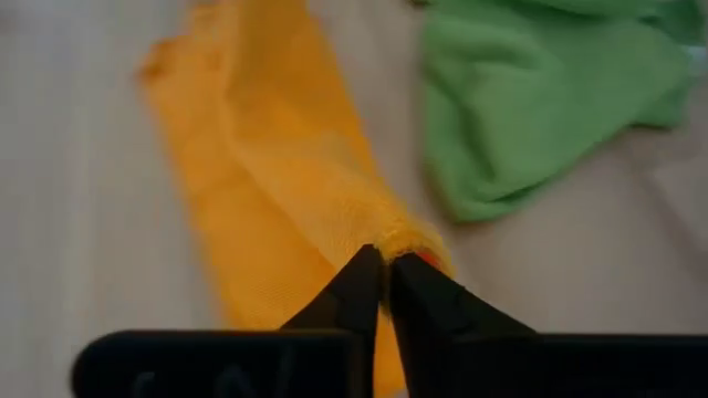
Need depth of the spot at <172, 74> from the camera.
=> 281 mm
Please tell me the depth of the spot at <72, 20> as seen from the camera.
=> 317 mm
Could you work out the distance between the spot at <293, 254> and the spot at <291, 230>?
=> 16 mm
